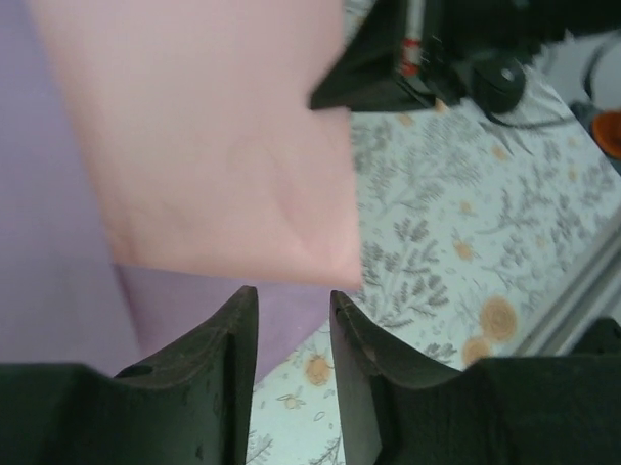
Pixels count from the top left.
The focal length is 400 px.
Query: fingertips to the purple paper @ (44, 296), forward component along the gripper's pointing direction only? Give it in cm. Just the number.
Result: 5.1
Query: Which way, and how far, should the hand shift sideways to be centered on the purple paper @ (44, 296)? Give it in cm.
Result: 15.4 left
